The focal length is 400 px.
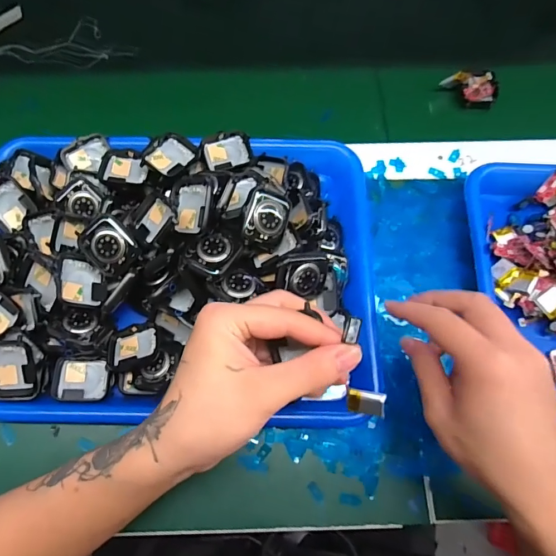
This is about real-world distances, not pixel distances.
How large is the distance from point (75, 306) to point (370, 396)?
21.8 centimetres

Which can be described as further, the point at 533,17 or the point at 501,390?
the point at 533,17

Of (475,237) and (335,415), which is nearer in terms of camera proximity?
(335,415)

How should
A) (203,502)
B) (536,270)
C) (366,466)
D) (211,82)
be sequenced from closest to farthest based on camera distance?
(203,502) → (366,466) → (536,270) → (211,82)

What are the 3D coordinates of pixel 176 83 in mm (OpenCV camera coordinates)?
(-148, -268, 570)

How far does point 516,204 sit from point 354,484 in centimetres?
28.9

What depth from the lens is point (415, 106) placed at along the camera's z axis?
0.48 meters

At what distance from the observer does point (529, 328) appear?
38.5 cm

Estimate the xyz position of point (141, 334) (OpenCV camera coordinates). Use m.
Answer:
(-0.114, 0.048, 0.315)

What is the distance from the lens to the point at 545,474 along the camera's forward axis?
0.24m

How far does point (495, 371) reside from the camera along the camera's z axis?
244mm

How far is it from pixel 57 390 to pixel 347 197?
11.54 inches

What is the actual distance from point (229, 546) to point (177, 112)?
55.8cm

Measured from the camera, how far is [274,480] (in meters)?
0.31

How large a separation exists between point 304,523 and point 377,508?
0.06 meters

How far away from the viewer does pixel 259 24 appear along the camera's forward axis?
100.8 centimetres

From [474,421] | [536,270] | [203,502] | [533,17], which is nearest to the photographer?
[474,421]

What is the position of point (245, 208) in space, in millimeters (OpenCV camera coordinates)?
(-28, -50, 307)

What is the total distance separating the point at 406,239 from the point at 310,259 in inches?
4.98

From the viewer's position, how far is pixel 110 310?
0.29m

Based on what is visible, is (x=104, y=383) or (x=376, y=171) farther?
(x=376, y=171)

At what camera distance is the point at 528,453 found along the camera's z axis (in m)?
0.24

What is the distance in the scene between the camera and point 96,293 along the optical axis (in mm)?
301
